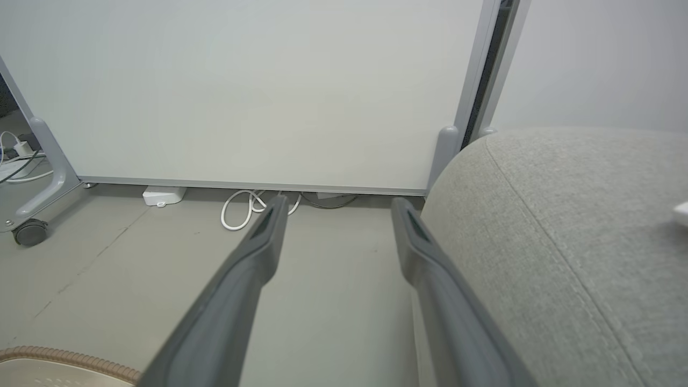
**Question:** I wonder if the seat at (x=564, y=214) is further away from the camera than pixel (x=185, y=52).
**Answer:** No.

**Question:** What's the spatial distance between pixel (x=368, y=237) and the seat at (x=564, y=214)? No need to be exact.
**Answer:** 482 mm.

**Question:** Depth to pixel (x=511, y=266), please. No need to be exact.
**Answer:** 166 mm.

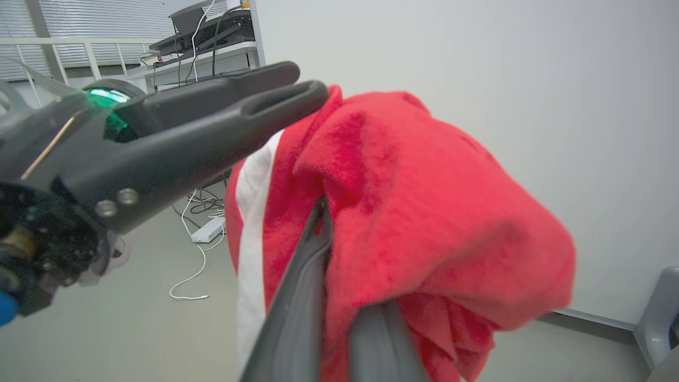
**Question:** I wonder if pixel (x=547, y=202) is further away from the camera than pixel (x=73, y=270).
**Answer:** Yes.

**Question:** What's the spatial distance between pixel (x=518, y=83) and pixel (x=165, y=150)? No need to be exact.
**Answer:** 606 mm.

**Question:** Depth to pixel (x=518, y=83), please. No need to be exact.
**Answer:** 490 mm.

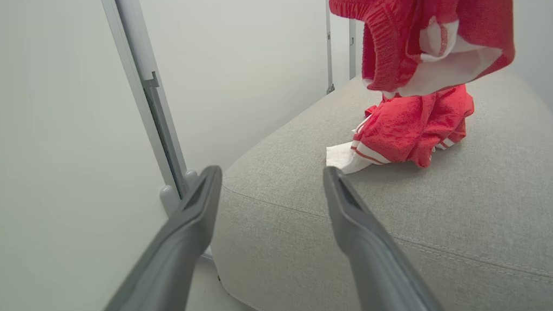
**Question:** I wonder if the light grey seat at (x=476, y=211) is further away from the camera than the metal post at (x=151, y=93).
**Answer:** No.

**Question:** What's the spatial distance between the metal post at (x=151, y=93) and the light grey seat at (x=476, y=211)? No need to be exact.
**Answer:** 626 mm.

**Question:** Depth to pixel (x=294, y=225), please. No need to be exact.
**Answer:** 354 mm.

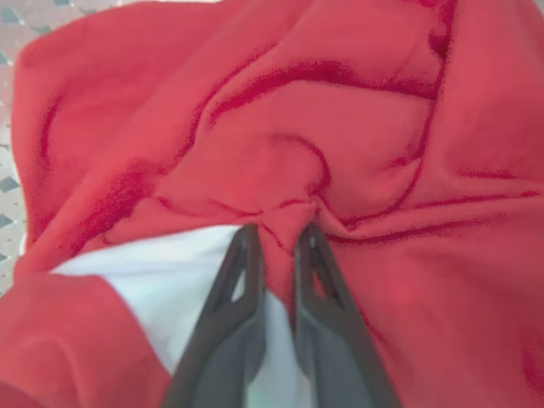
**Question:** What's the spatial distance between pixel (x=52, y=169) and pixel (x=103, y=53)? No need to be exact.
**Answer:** 44 mm.

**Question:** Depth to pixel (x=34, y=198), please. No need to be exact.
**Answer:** 165 mm.

